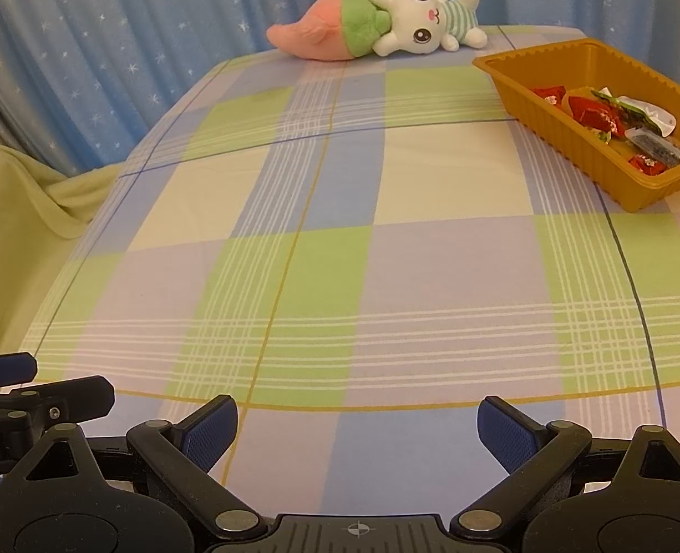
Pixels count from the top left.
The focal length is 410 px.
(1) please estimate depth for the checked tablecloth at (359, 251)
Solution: 35.8 cm
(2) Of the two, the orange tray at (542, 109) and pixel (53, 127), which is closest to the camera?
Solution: the orange tray at (542, 109)
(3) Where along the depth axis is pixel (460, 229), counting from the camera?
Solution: 34.8 cm
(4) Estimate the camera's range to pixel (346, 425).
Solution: 25.9 cm
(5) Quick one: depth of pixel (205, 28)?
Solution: 83.6 cm
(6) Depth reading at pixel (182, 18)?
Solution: 81.5 cm
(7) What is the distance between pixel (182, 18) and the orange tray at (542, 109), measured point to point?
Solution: 87.9 cm
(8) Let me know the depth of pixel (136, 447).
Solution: 7.6 cm
